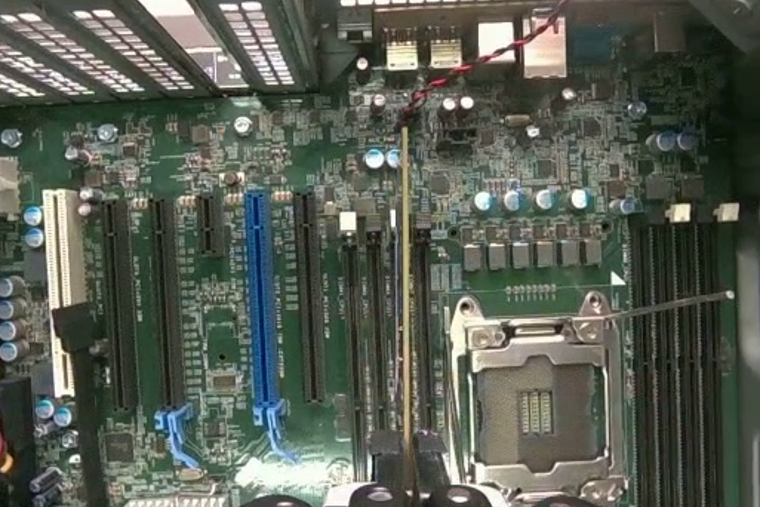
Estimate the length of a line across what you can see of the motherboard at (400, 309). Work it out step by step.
Physical size ≈ 31.6 cm
Opposite edges: (7, 343), (732, 282)
Size in pixels = √((732 − 7)² + (343 − 282)²) = 728 px
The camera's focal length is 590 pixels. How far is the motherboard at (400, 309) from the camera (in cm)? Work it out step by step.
Depth = focal length × physical size / size in pixels = 590 × 31.6 / 728 = 25.6 cm
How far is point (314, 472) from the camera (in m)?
0.256
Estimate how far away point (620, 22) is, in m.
0.236
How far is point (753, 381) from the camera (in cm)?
25.0
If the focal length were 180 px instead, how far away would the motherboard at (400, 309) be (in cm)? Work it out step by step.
Depth = focal length × physical size / size in pixels = 180 × 31.6 / 728 = 7.8 cm
